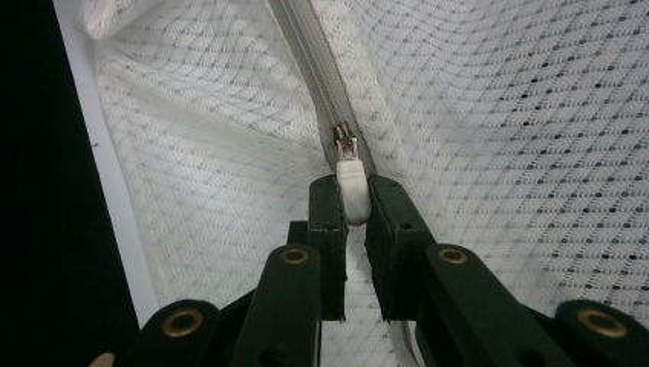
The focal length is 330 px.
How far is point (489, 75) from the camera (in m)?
0.155
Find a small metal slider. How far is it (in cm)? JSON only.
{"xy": [345, 141], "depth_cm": 9.7}
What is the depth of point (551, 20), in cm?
14.3
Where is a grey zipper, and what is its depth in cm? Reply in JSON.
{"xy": [296, 19], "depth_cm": 9.6}
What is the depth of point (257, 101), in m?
0.109
